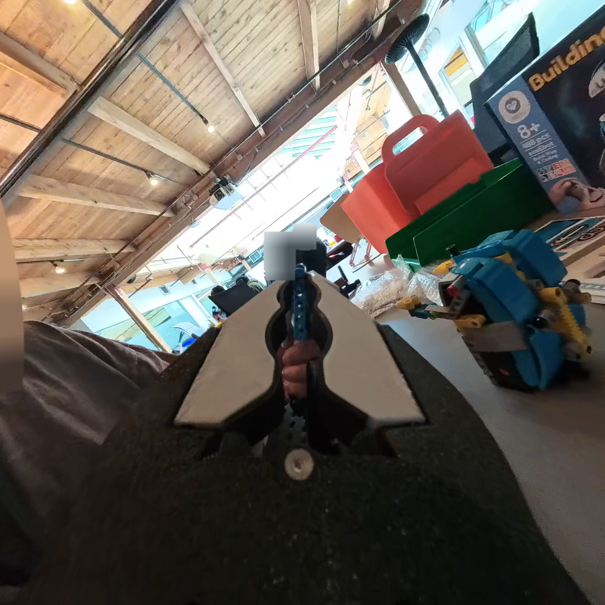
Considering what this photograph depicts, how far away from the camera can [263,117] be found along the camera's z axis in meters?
4.540

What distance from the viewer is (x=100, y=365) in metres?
0.350

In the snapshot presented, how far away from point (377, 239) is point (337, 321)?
0.928 meters

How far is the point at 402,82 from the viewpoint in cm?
440.2

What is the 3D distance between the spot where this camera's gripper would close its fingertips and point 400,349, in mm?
82

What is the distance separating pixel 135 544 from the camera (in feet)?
0.136

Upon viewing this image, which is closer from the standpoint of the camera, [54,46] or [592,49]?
[592,49]

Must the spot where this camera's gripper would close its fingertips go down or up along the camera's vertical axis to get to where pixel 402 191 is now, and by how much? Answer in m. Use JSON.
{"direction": "up", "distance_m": 0.272}

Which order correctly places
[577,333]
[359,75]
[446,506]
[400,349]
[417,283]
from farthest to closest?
1. [359,75]
2. [417,283]
3. [577,333]
4. [400,349]
5. [446,506]

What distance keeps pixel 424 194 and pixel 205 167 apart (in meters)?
4.914

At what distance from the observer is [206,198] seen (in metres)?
4.997

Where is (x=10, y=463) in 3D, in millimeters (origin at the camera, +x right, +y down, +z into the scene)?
(-258, 142, 225)

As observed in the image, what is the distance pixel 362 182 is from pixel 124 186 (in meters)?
4.733

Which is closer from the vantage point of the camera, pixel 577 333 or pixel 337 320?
pixel 337 320

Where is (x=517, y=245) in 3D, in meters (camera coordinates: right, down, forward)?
(0.153, -0.040, 0.180)

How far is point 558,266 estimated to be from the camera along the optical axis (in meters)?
0.182

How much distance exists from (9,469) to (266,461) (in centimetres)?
32.0

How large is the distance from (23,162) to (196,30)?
2054 mm

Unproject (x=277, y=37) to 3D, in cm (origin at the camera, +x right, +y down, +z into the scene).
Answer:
(-33.4, -348.5, 334.0)

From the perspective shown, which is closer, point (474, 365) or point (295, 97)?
point (474, 365)

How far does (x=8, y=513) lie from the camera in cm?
20.6

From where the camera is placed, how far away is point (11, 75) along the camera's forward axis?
6.737 ft

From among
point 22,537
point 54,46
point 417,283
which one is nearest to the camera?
point 22,537

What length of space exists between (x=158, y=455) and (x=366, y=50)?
608.9cm

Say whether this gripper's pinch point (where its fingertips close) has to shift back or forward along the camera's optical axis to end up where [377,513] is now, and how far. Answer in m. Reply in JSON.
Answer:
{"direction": "back", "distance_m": 0.107}

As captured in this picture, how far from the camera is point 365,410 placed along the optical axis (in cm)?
6.5

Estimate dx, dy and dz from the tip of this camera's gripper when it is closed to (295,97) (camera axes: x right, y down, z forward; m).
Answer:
(-0.120, -3.630, 4.362)
